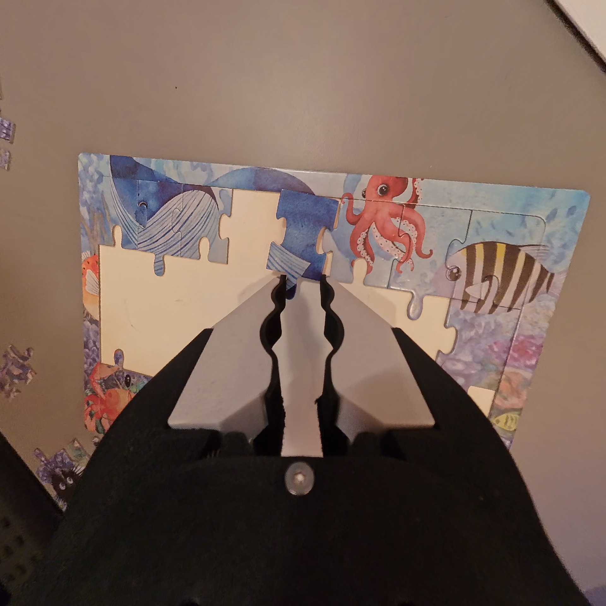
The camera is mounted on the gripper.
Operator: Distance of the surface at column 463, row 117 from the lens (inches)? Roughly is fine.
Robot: 5 in
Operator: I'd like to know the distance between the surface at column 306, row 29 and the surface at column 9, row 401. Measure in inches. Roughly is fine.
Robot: 15 in
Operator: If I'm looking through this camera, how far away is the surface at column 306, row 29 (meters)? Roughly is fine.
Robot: 0.14 m
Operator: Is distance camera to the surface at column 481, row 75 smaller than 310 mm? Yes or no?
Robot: yes
